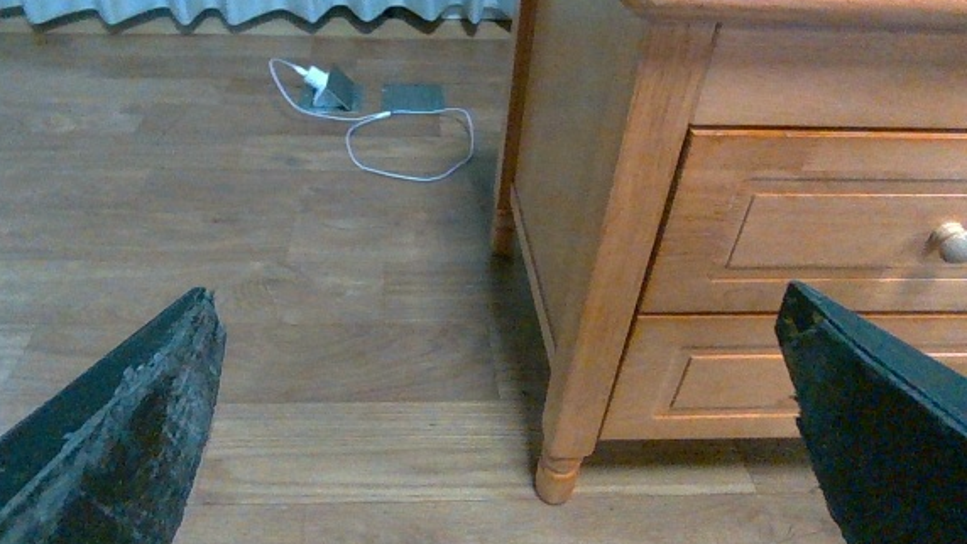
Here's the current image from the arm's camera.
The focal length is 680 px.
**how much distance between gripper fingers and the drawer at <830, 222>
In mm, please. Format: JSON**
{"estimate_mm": 417}

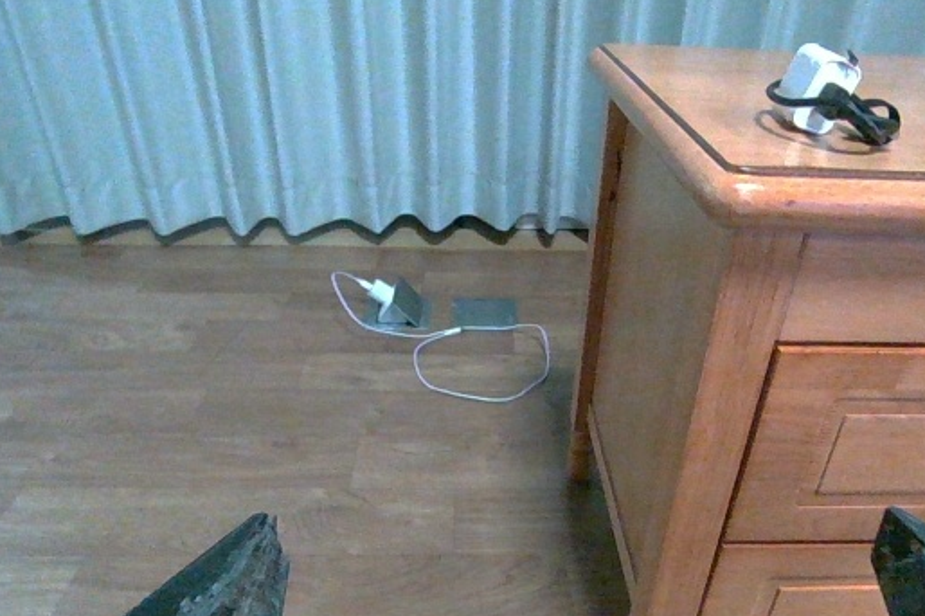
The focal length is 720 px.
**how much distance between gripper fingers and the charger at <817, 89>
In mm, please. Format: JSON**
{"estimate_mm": 368}

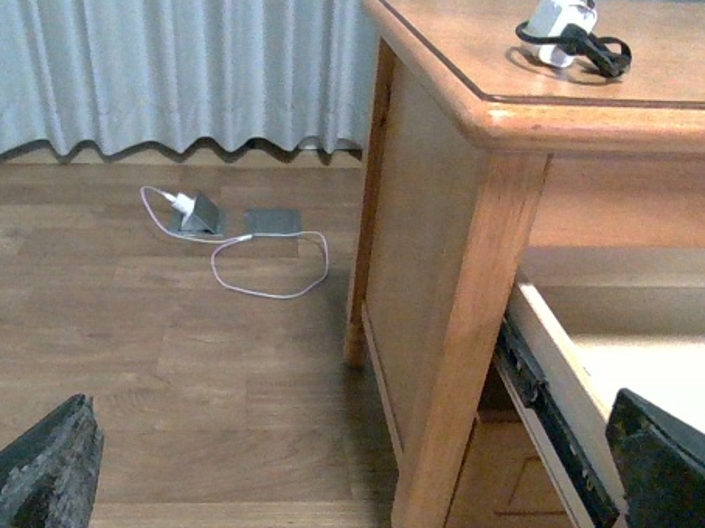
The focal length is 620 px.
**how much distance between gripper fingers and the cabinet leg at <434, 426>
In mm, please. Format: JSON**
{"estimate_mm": 401}

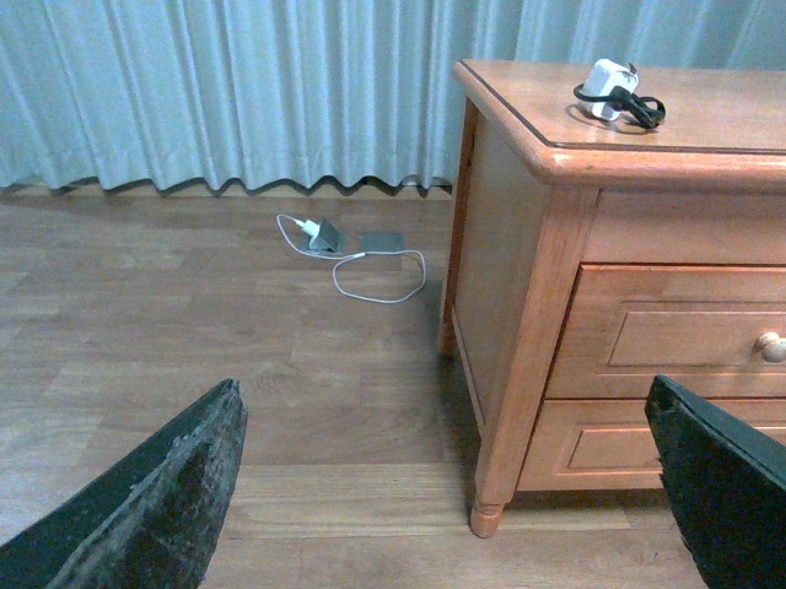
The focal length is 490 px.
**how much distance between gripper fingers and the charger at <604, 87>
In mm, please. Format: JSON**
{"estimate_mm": 368}

